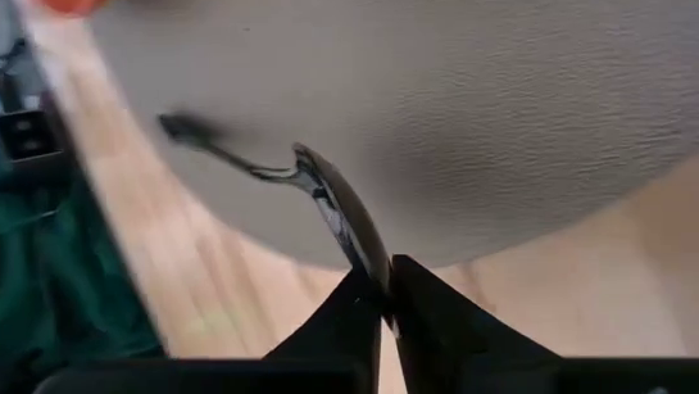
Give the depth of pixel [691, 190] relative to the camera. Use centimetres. 8.9
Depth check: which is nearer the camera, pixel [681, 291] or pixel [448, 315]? pixel [448, 315]
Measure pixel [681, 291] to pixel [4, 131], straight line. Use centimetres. 45.8
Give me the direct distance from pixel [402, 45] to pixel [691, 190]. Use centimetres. 8.2
